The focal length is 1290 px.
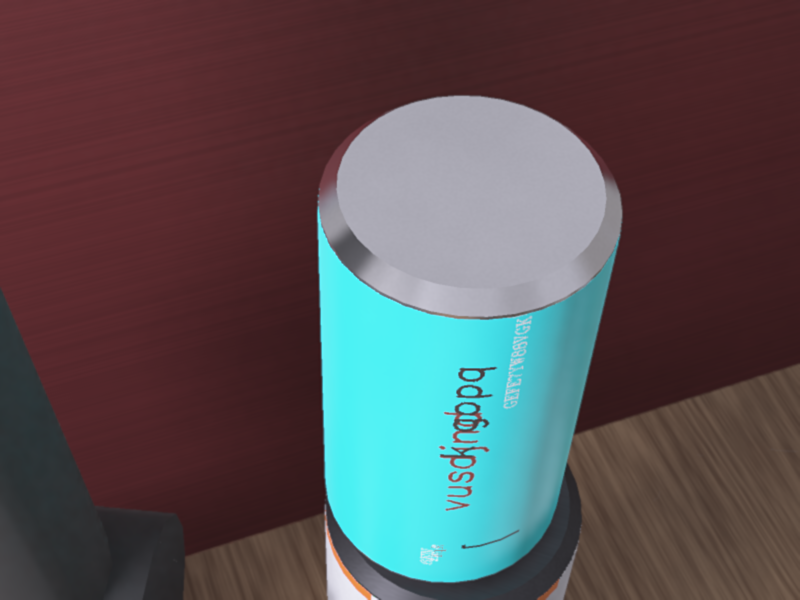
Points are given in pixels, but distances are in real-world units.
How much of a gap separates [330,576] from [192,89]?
0.916 ft

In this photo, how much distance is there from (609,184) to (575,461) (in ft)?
1.366

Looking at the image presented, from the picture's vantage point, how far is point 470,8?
613mm

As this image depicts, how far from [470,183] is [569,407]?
6.3 cm

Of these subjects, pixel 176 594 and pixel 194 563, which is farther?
pixel 194 563

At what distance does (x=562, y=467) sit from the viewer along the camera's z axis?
337 millimetres

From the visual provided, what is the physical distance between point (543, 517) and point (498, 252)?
106 millimetres

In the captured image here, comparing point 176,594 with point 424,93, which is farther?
point 424,93

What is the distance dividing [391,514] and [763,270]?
62.0cm

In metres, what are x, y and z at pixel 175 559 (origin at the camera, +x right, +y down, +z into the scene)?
(-0.083, 0.096, 0.481)

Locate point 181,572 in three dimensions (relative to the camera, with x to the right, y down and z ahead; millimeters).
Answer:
(-84, 104, 495)

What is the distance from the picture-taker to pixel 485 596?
35.0cm

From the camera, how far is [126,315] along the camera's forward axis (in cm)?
68.5

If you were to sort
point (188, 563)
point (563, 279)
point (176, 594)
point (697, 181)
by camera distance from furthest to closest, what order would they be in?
point (697, 181), point (188, 563), point (176, 594), point (563, 279)

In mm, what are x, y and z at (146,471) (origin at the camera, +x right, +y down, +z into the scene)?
(-156, 106, 798)

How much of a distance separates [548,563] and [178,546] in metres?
0.179

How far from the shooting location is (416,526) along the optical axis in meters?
0.327

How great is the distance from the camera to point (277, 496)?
876mm

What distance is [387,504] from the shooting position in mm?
324

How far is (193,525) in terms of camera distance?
2.835 ft

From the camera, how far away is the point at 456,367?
27.3cm

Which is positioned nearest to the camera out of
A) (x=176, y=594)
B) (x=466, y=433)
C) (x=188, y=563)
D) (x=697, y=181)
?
(x=466, y=433)
